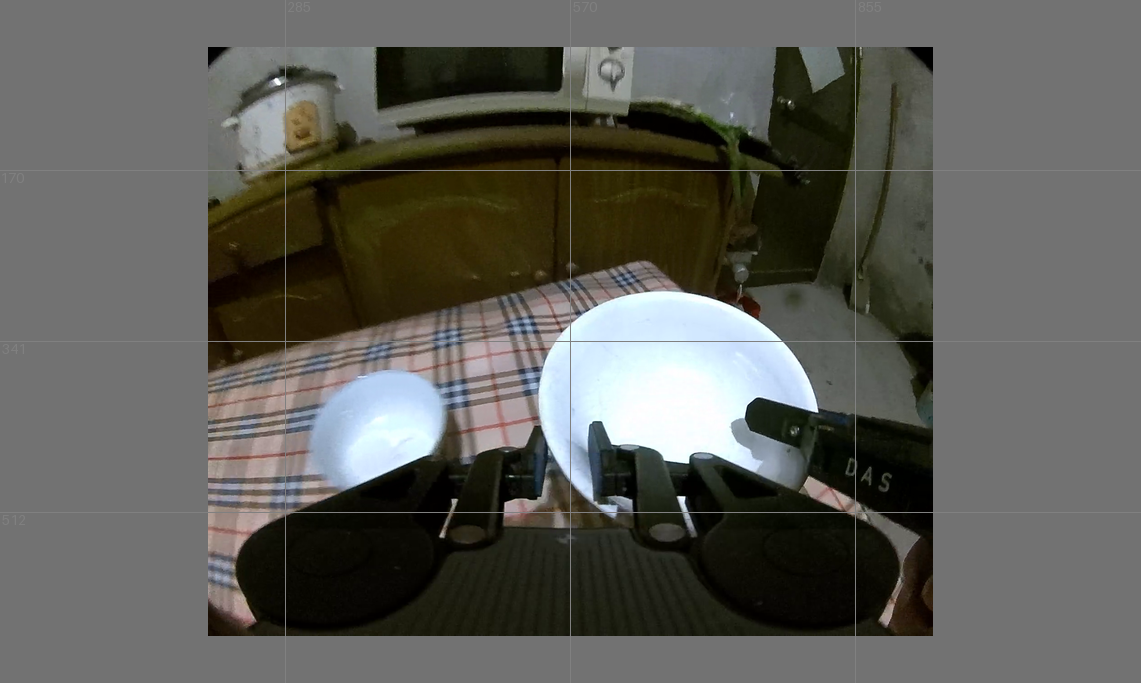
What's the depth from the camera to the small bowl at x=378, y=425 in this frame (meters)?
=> ~0.274 meters
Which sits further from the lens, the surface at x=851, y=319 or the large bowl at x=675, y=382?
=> the surface at x=851, y=319
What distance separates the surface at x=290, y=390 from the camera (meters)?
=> ~0.322 meters
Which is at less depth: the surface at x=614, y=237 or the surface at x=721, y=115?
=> the surface at x=614, y=237
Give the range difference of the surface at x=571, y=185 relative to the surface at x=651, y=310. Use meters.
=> ~0.295 meters
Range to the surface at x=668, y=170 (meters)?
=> ~0.512 meters
